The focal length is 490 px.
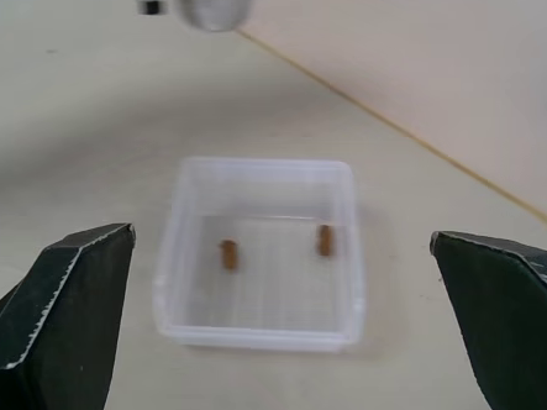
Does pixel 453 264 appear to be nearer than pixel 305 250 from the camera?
Yes

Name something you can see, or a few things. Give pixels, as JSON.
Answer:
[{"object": "shallow square clear plastic tray", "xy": [179, 224]}]

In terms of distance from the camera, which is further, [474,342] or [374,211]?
[374,211]

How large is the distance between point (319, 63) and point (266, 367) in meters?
0.282

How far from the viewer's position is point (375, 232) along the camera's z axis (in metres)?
0.313

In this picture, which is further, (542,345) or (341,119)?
(341,119)

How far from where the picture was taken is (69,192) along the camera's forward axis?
32.5cm

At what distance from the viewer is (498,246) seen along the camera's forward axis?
3.33 inches

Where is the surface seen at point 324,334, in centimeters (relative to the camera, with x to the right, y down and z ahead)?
(2.6, 6.8, 26.0)

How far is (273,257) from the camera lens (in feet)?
0.976

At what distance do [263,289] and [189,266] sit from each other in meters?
0.047

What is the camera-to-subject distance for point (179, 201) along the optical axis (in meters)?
0.301

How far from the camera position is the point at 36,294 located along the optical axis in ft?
0.214

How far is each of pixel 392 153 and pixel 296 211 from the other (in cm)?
9.4

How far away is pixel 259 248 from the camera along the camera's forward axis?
30.1cm

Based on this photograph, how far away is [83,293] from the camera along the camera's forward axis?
73 mm

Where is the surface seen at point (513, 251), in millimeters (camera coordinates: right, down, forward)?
(38, 7, 81)

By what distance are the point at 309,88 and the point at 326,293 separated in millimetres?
198
